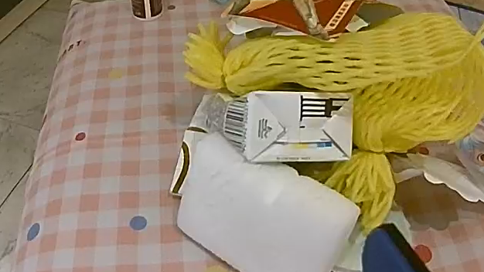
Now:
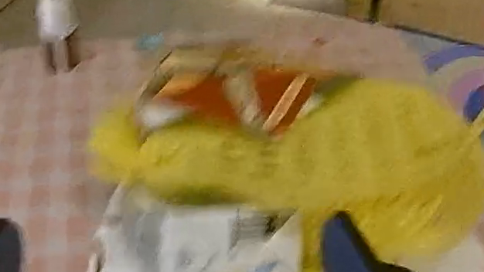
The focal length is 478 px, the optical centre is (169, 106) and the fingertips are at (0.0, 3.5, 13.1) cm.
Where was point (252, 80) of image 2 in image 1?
[311, 3]
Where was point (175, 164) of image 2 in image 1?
[254, 65]
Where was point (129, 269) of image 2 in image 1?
[218, 142]
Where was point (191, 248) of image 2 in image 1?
[269, 118]
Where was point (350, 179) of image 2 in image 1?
[387, 70]
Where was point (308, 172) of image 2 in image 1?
[356, 66]
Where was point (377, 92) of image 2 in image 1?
[410, 19]
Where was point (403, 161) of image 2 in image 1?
[427, 58]
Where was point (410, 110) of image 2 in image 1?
[434, 28]
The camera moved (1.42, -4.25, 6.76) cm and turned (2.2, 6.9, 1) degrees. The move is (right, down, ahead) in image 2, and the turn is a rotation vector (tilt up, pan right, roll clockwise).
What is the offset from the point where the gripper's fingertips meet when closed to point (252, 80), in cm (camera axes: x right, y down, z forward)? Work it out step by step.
Same point in image 1: (311, 3)
Lens distortion: too large to triangulate
Depth by eye ≈ 22.5 cm
Right of the camera = (x - centre x) × depth / focal length = (252 - 169) × 22.5 / 478 = 3.9 cm
Down from the camera = (y - centre y) × depth / focal length = (80 - 106) × 22.5 / 478 = -1.2 cm
Offset = (right, down, depth) - fingertips = (3.9, -1.2, 22.5) - (0.0, 3.5, 13.1) = (3.9, -4.7, 9.4) cm
Between the fingers? no
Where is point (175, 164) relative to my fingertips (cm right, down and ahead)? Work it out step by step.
Same point in image 1: (254, 65)
Lens distortion: small
With the camera's turn undone = (254, 65) rotated by (-2.2, -6.9, -1) degrees = (195, 83)
Shift in y = 83 - 164 = -81 px
Pixels from centre = 83 - 106 = -23 px
Depth = (focal length × move down - pixels from centre × move ahead) / shift = (478 × (-4.25) - (-23) × 6.76) / (-81) = (-2031.5 - (-155.48)) / (-81) = -1876.02 / (-81) = 23.2 cm
Right of the camera = (x - centre x) × depth / focal length = (175 - 169) × 23.2 / 478 = 0.3 cm
Down from the camera = (y - centre y) × depth / focal length = (164 - 106) × 23.2 / 478 = 2.8 cm
Offset = (right, down, depth) - fingertips = (0.3, 2.8, 23.2) - (0.0, 3.5, 13.1) = (0.3, -0.7, 10.1) cm
Between the fingers? no
